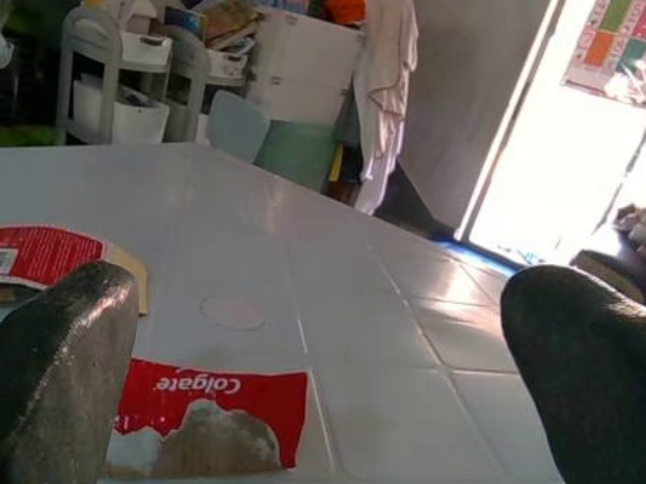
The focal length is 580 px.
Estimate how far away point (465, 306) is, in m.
0.548
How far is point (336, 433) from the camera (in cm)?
32.3
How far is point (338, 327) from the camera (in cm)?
44.4
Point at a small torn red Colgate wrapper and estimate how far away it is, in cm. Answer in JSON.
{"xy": [185, 423], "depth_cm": 26.6}
